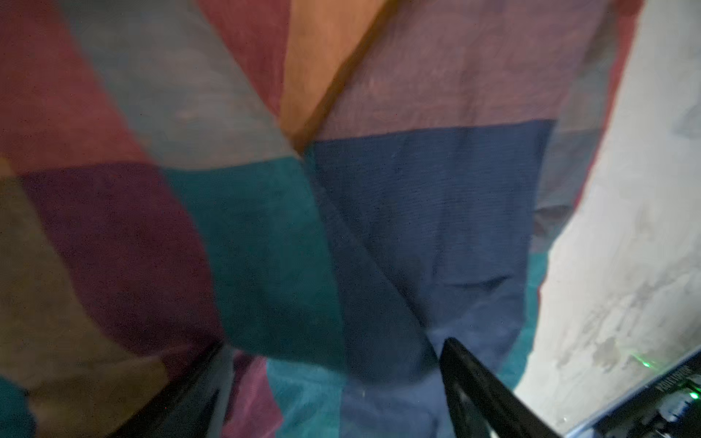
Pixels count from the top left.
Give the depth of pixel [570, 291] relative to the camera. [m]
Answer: 0.168 metres.
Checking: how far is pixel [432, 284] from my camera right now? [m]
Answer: 0.103 metres.
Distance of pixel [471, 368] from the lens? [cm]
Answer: 8.0 centimetres.
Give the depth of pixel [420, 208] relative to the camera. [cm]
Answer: 8.8 centimetres.
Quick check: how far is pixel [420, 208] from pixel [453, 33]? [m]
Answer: 0.052 metres.
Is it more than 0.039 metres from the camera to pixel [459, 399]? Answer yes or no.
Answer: Yes.
